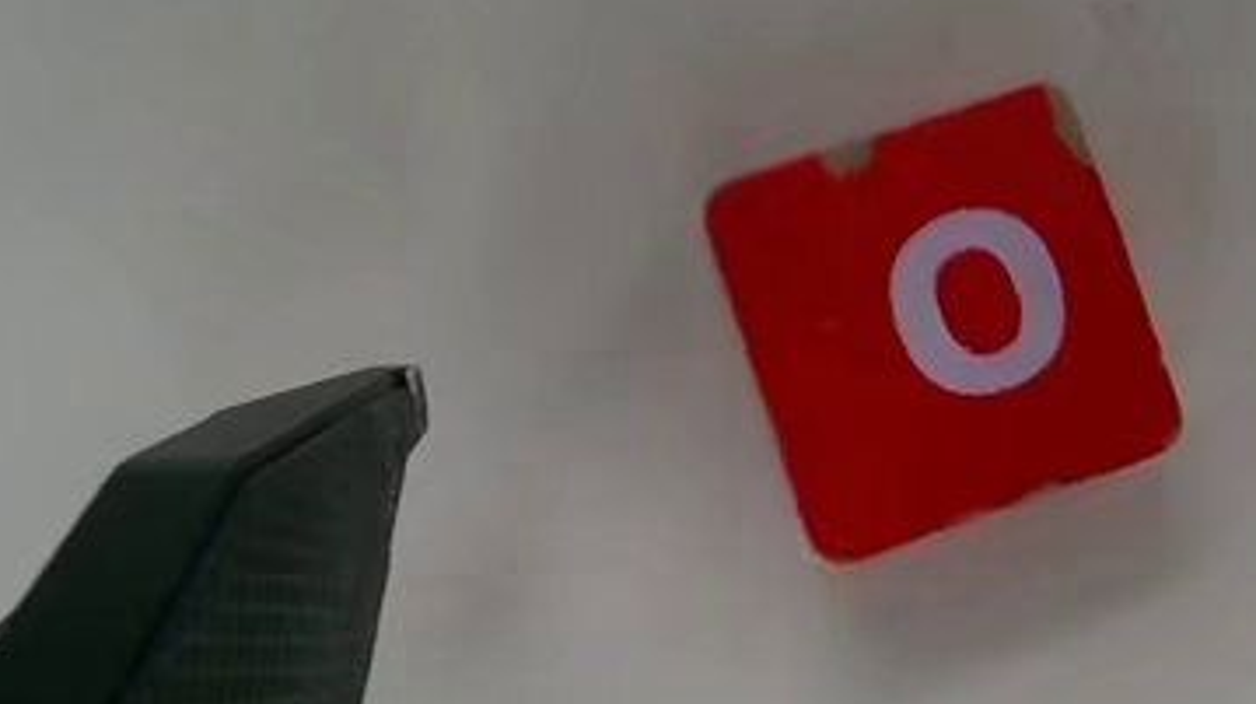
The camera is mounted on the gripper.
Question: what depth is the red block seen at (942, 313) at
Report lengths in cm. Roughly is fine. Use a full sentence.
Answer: The range from the camera to the red block seen at (942, 313) is 11 centimeters.

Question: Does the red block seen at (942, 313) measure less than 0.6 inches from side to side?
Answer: no

